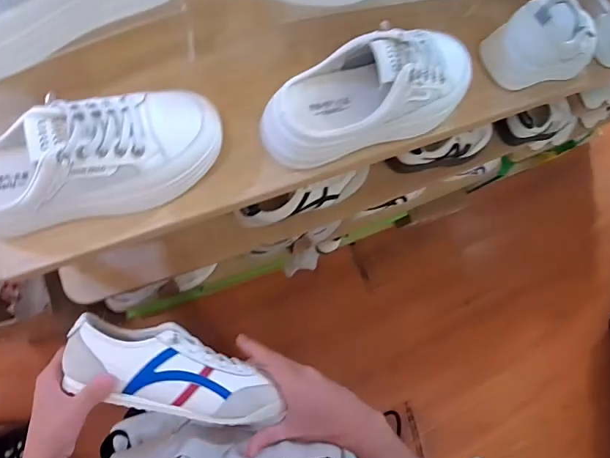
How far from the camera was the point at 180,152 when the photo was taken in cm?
32.8

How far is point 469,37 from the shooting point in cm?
47.1

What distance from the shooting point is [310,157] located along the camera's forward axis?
1.176 feet

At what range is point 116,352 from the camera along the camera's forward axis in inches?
14.75

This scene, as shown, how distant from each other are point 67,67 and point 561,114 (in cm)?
89.4

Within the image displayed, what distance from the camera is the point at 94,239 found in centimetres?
34.9

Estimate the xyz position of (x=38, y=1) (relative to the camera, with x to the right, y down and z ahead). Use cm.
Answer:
(-16.8, -15.6, 23.3)

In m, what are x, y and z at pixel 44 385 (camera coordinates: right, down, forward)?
(-0.237, 0.154, 0.354)

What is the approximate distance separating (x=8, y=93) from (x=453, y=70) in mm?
424

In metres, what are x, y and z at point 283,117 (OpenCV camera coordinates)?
(-0.015, -0.087, 0.346)

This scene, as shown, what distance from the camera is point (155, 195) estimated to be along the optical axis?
13.78 inches

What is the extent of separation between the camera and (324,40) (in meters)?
0.44

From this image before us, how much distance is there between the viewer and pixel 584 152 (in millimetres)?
1609

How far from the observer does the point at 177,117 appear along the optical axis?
32.4 centimetres
